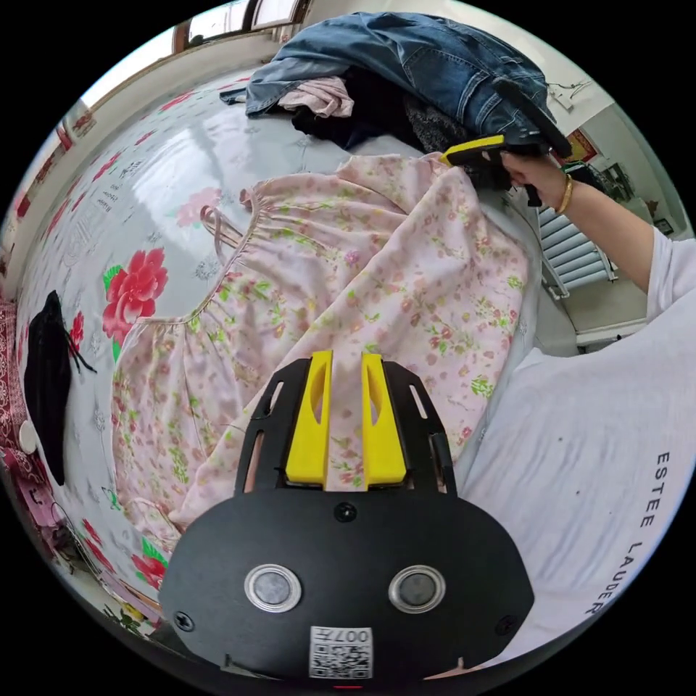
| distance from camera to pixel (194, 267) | 250 millimeters. |
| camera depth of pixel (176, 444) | 208 millimeters. |
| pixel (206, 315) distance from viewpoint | 250 millimeters. |
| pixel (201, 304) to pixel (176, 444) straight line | 208 millimeters. |
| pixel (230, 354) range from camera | 228 millimeters. |
